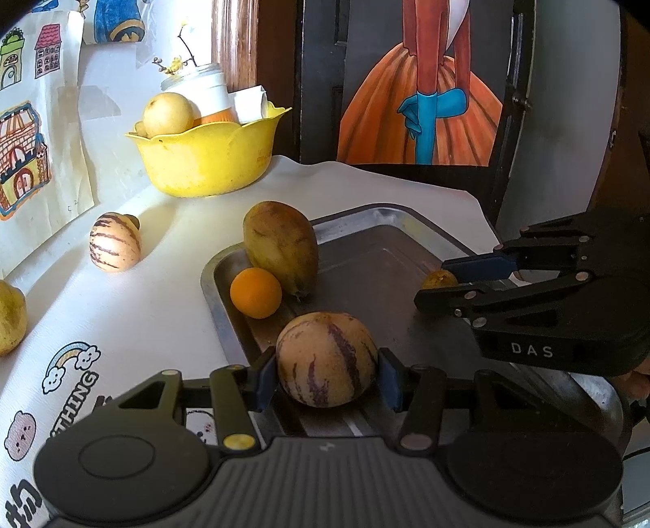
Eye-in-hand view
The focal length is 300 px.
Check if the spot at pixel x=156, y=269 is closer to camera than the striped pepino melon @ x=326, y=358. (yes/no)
No.
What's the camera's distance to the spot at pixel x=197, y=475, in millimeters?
About 47 millimeters.
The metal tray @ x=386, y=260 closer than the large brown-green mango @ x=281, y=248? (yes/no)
No.
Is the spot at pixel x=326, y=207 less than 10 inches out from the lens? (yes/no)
No.
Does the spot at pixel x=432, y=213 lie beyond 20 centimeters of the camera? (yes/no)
Yes.
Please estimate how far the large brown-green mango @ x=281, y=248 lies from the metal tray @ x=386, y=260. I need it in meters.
Somewhere around 0.094 meters.
